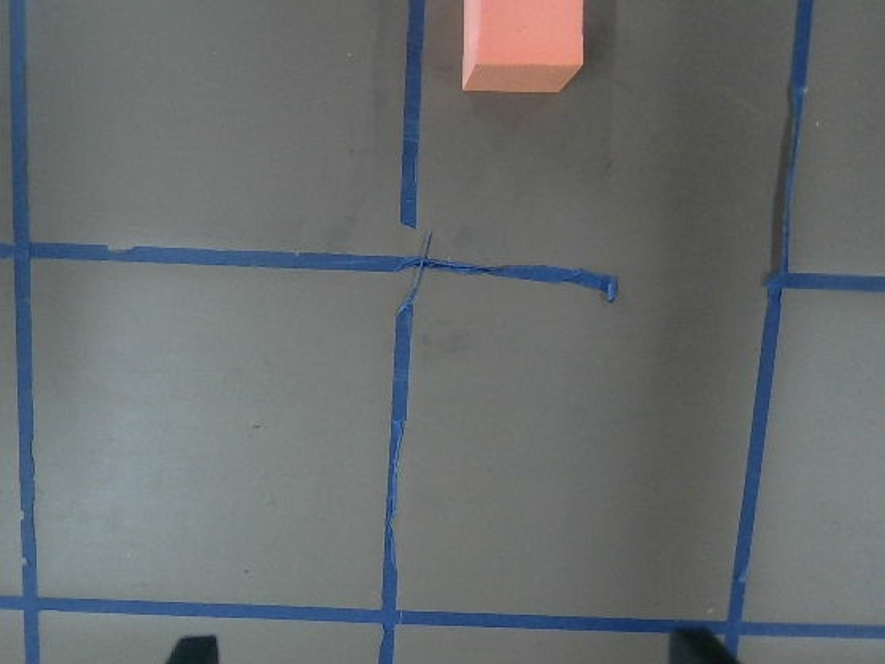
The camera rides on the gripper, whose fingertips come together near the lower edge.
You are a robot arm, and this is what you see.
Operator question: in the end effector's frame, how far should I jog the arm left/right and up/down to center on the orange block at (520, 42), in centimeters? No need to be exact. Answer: right by 6, then up by 22
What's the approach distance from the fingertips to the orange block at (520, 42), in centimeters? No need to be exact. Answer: 26
